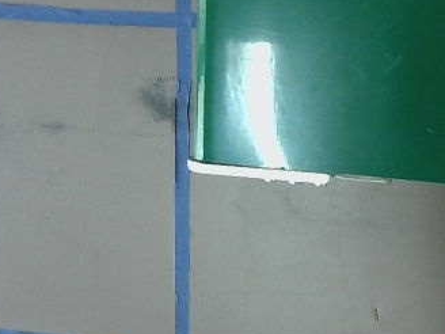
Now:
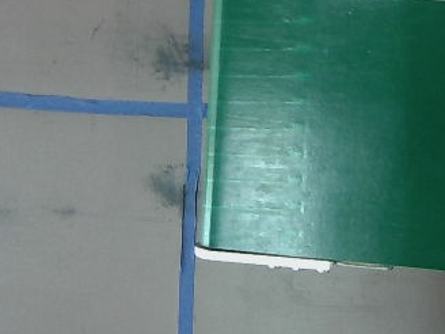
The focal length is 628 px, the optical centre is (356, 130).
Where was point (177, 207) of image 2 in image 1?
[168, 121]
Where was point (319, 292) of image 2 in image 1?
[317, 206]
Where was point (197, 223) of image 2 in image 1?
[190, 137]
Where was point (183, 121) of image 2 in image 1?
[172, 31]
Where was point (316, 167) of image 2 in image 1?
[312, 77]
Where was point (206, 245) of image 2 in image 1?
[201, 158]
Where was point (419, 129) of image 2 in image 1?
[421, 36]
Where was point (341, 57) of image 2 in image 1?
out of view
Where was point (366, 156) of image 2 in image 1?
[365, 65]
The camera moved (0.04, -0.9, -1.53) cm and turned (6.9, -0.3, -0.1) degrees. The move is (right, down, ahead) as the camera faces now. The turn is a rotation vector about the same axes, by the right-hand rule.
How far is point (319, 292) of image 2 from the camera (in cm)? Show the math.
Match in image 1: (317, 206)
Lens distortion: small
Without the rotation = (317, 206) rotated by (-6.9, 0.3, 0.1) degrees = (319, 284)
Parallax in y = 284 - 292 = -8 px, too small to triangulate
Depth: about 43.1 cm
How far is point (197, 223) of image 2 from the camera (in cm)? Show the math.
Match in image 1: (190, 137)
Lens distortion: small
Without the rotation = (190, 137) rotated by (-6.9, 0.3, 0.1) degrees = (192, 213)
Parallax in y = 213 - 223 = -10 px
Pixels from centre = 213 - 130 = 83 px
Depth = (focal length * move down - pixels from centre * move ahead) / parallax = (628 * (-0.9) - 83 * (-1.53)) / (-10) = (-565.2 - (-126.99)) / (-10) = -438.21 / (-10) = 43.8 cm
